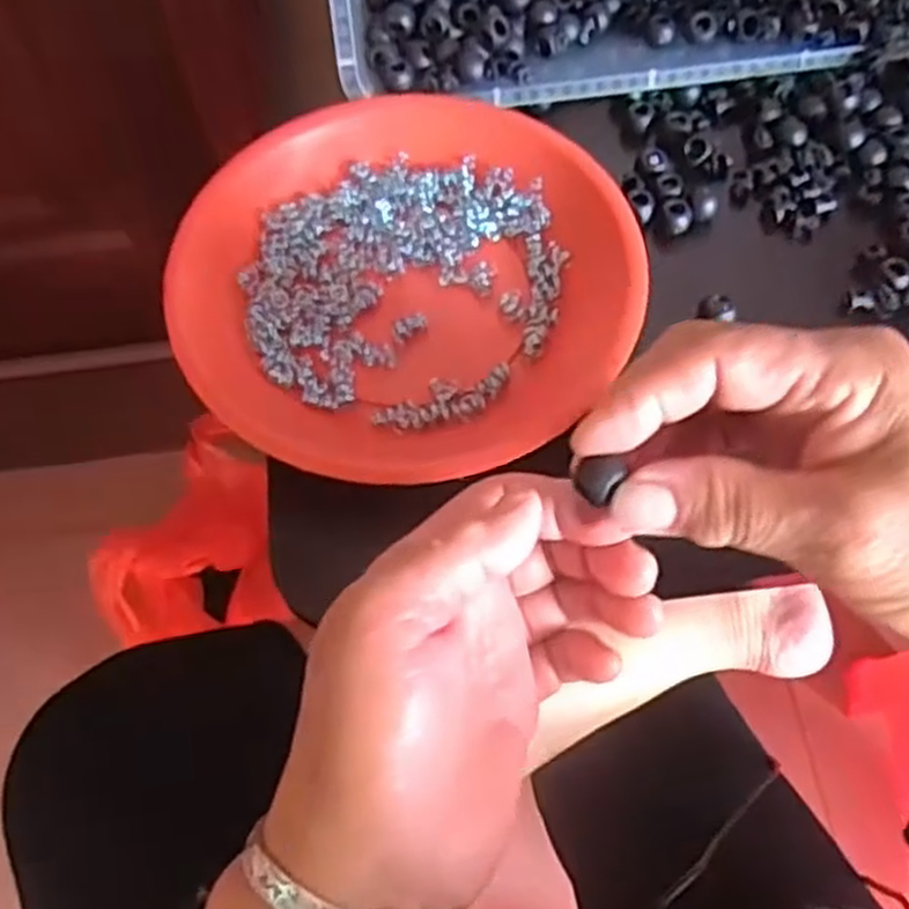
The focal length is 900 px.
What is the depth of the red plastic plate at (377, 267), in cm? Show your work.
Edge pixels: (163, 288), (650, 288)
True size ≈ 20.9 cm
Size in the image = 650 − 163 = 487 px
Distance from the camera = focal length × true size ÷ size in the image = 900 × 20.9 ÷ 487 = 38.6 cm
